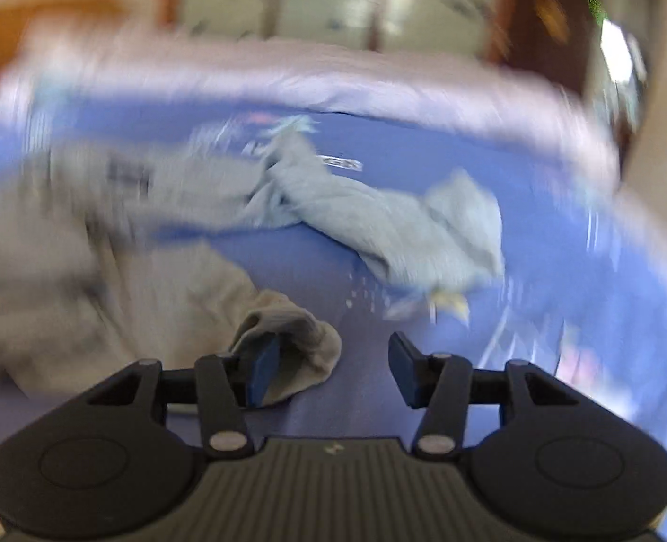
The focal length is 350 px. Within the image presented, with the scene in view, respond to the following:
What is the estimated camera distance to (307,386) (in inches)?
7.21

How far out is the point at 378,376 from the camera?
21.2cm

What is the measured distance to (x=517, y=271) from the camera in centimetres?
33.8

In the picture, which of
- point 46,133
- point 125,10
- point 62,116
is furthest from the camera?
point 125,10

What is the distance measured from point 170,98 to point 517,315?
0.840 m

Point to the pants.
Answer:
[386, 227]

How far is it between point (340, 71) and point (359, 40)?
121.7cm

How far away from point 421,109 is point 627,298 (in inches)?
20.79

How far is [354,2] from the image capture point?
157.9cm

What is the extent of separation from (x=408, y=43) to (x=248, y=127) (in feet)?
5.128

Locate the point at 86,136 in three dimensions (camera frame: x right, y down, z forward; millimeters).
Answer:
(-526, -279, 572)

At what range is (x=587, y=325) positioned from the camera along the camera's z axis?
27.3cm

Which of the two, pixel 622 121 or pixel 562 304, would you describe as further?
pixel 622 121

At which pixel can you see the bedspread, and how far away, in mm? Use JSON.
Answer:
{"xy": [552, 284], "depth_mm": 322}

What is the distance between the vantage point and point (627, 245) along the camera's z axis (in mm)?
410

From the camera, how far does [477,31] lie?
153.9cm

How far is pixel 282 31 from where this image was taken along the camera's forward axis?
68.83 inches

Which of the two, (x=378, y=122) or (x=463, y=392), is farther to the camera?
(x=378, y=122)

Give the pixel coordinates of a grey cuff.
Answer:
[291, 331]

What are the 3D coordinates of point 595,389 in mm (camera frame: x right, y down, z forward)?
(210, 98, 214)
